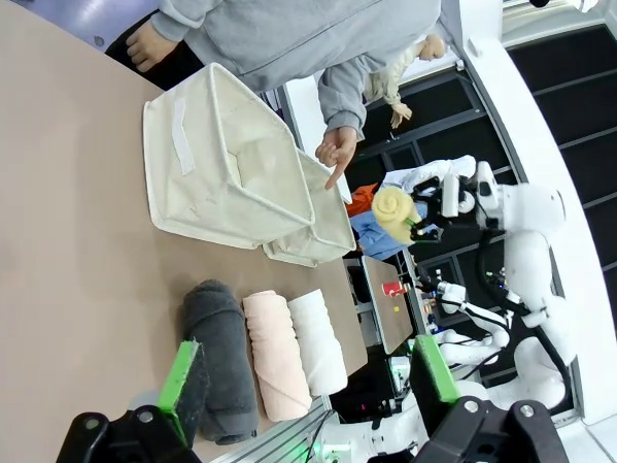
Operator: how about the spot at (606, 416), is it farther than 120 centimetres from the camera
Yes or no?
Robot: Yes.
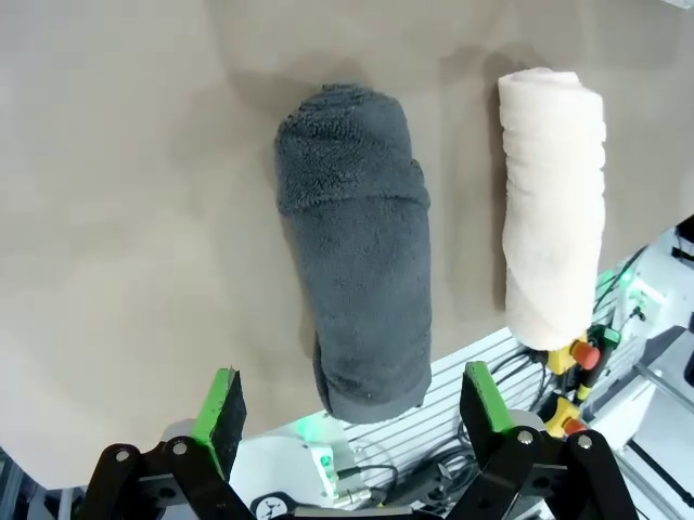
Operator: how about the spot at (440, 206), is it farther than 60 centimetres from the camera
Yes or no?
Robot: No.
